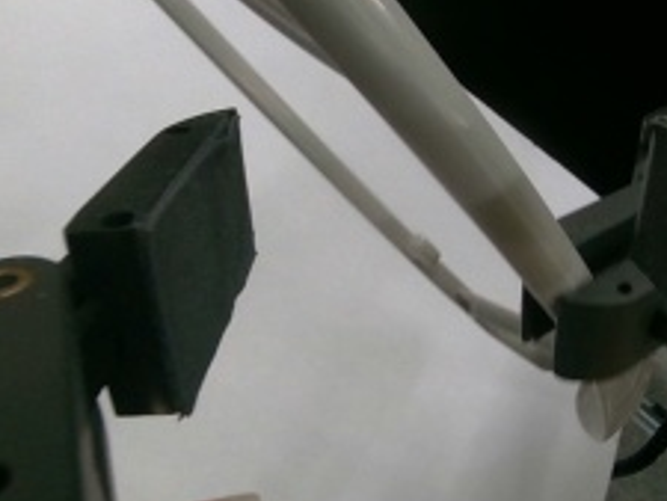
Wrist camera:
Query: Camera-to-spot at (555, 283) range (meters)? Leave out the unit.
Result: 0.11
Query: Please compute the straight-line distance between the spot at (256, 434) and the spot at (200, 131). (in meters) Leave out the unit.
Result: 0.17
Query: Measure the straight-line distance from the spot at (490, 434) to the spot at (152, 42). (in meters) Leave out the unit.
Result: 0.27
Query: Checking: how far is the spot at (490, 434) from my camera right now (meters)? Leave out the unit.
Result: 0.30
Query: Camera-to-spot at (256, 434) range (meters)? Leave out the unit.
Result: 0.25
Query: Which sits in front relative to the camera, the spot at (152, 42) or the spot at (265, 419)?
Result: spot at (265, 419)
